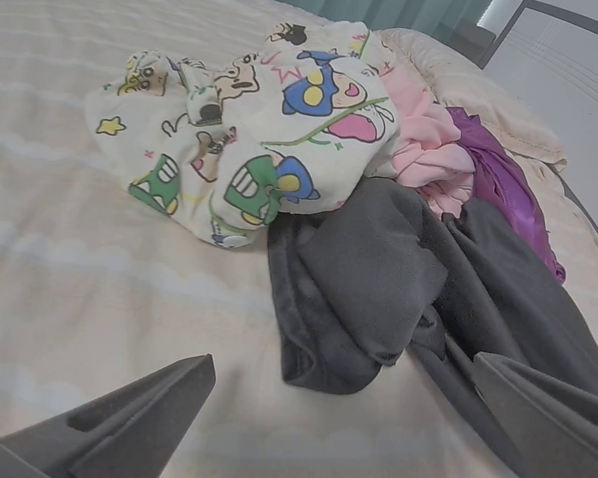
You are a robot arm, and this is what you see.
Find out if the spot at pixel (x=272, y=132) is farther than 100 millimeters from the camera yes
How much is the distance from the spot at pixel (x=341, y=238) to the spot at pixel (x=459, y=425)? 145 millimeters
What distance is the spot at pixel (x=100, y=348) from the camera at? 124 millimeters
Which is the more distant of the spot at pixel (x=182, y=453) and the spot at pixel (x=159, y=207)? the spot at pixel (x=159, y=207)
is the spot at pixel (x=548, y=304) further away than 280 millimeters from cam no
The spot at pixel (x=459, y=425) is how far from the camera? 145 millimeters
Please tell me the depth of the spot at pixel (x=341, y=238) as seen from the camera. 162 millimeters
